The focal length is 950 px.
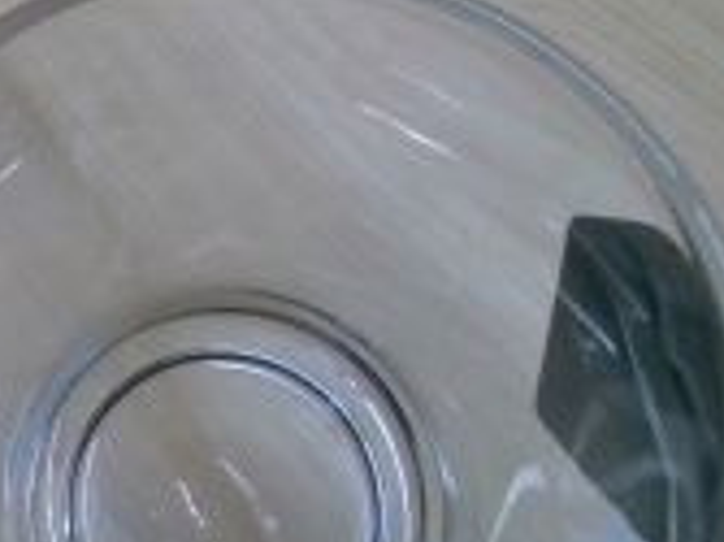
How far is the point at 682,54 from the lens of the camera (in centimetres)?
28.4

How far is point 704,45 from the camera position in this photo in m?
0.286

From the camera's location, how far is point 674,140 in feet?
0.895

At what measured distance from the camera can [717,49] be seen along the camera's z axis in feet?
0.941

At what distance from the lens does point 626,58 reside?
28.0 centimetres

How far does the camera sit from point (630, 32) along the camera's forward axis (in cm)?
28.4
